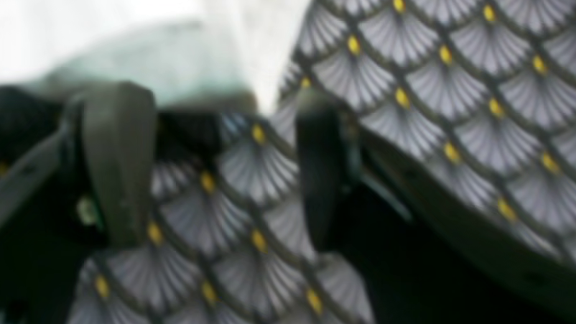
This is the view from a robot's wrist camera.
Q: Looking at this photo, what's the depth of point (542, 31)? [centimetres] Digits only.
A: 18
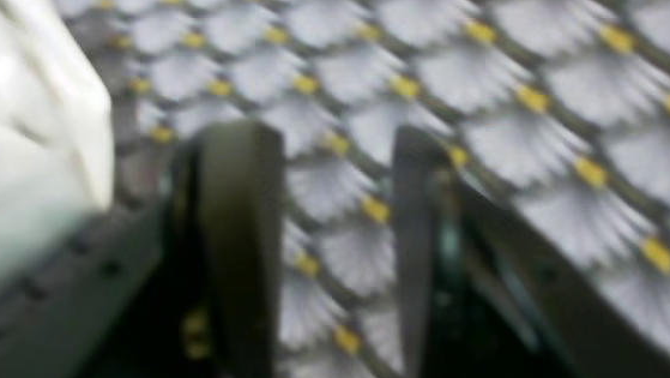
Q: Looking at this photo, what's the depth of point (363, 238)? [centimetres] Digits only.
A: 20
